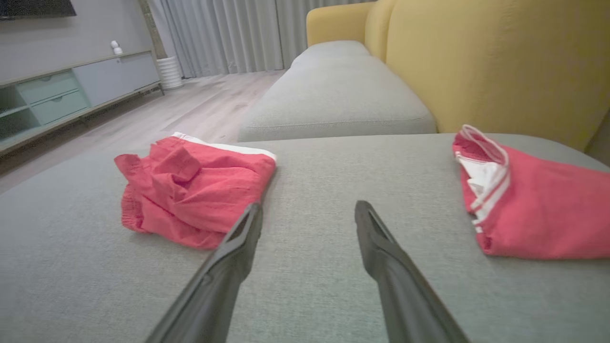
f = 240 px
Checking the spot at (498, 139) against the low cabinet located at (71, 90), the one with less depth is the spot at (498, 139).
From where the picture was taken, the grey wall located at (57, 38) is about 193 cm away.
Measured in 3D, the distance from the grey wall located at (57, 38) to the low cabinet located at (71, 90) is 65 cm.
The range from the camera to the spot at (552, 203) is 20 cm.
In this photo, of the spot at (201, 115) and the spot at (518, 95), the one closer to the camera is the spot at (518, 95).
